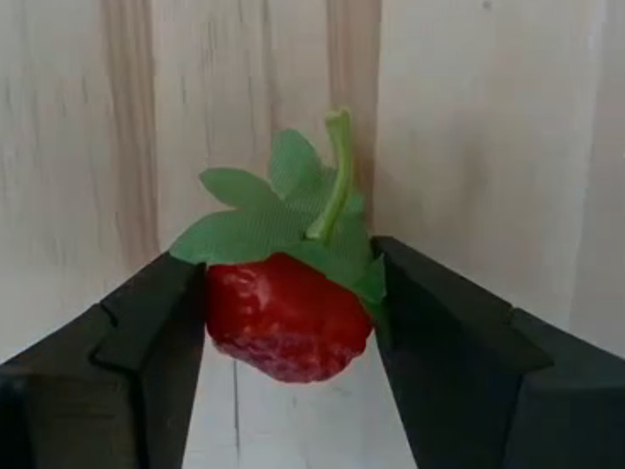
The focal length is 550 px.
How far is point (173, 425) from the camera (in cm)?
7.6
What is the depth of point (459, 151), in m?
0.102
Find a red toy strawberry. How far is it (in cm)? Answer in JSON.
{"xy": [295, 275], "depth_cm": 9.2}
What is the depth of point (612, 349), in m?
0.111
